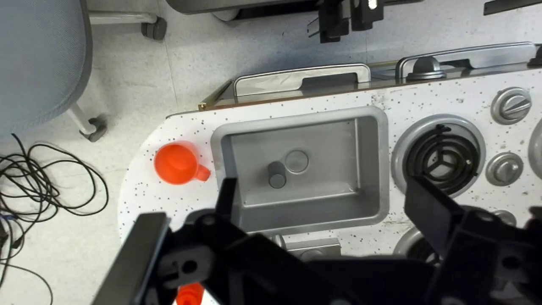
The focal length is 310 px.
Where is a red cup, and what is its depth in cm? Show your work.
Pixel: (174, 162)
Endpoints: (154, 166), (198, 160)
Size in pixels = sqrt((198 - 154)^2 + (166 - 160)^2) = 44 px
Physical size ≈ 6.0 cm
Depth = focal length * physical size / size in pixels = 310 * 6.0 / 44 = 42.3 cm
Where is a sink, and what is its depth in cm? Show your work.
Pixel: (382, 169)
Endpoints: (296, 115), (311, 231)
Size in pixels = sqrt((311 - 296)^2 + (231 - 115)^2) = 117 px
Physical size ≈ 17.7 cm
Depth = focal length * physical size / size in pixels = 310 * 17.7 / 117 = 46.9 cm
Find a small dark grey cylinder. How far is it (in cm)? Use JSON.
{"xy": [278, 174], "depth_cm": 50.2}
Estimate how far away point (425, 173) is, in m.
0.434
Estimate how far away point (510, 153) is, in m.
0.443
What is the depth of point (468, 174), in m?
0.439
